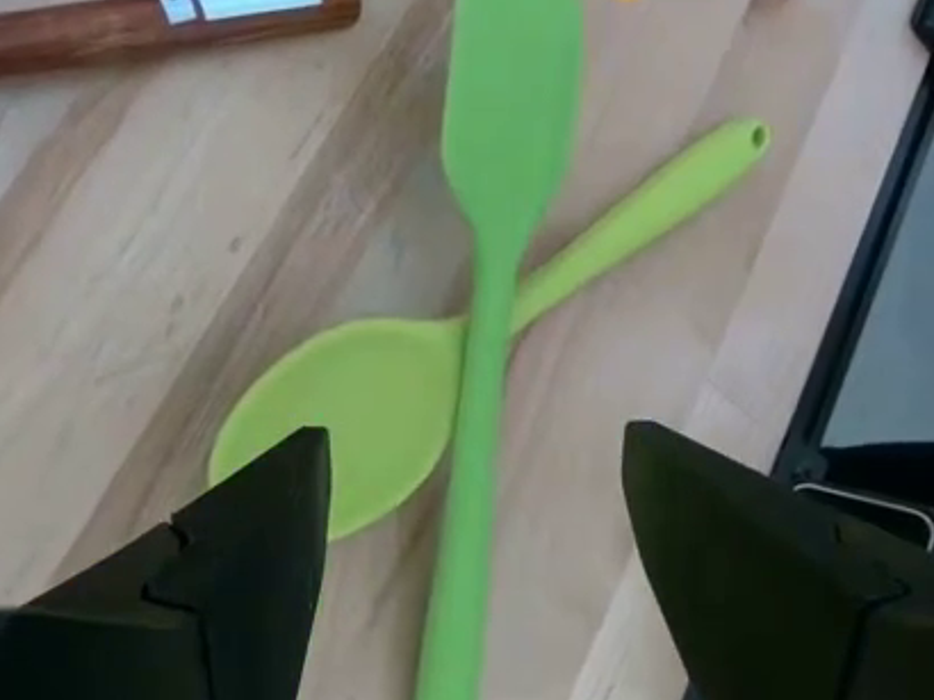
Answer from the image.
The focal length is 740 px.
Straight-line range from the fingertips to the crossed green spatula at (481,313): 6 centimetres.
